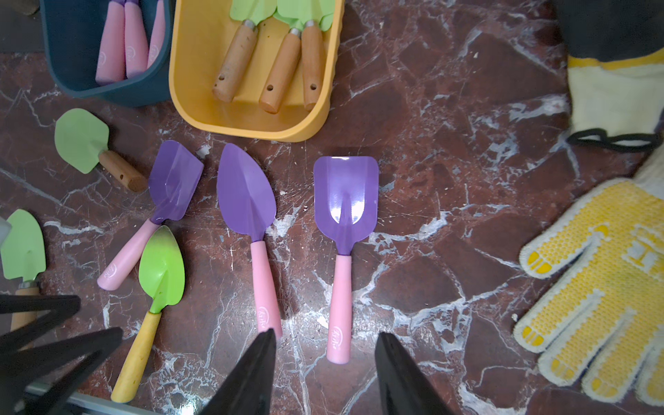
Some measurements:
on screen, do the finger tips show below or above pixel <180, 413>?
above
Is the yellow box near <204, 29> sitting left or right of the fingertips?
left
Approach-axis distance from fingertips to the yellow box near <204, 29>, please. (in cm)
24.9
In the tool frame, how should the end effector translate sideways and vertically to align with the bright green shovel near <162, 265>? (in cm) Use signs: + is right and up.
-21.8, -11.5
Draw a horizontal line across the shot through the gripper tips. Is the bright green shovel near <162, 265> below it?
no
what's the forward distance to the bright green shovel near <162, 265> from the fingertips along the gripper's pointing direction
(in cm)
18.3
